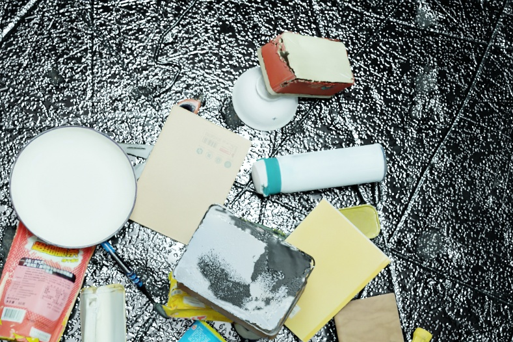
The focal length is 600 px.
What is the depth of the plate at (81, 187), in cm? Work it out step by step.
Opposite edges: (9, 187), (137, 187)
Real size across the view: about 20.2 cm
Size in pixels = 137 - 9 = 128 px
Depth = focal length * real size / size in pixels = 600 * 20.2 / 128 = 94.7 cm
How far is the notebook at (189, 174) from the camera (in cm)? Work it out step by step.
Opposite edges: (214, 123), (159, 233)
Real size across the view: about 20.7 cm
Size in pixels = sqrt((214 - 159)^2 + (233 - 123)^2) = 123 px
Depth = focal length * real size / size in pixels = 600 * 20.7 / 123 = 101.0 cm
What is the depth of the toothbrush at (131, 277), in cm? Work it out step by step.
Opposite edges: (102, 242), (168, 318)
Real size across the view: about 16.4 cm
Size in pixels = sqrt((168 - 102)^2 + (318 - 242)^2) = 101 px
Depth = focal length * real size / size in pixels = 600 * 16.4 / 101 = 97.4 cm
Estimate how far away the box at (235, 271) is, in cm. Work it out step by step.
Opposite edges: (190, 238), (297, 301)
Real size across the view: about 18.9 cm
Size in pixels = sqrt((297 - 190)^2 + (301 - 238)^2) = 124 px
Depth = focal length * real size / size in pixels = 600 * 18.9 / 124 = 91.5 cm
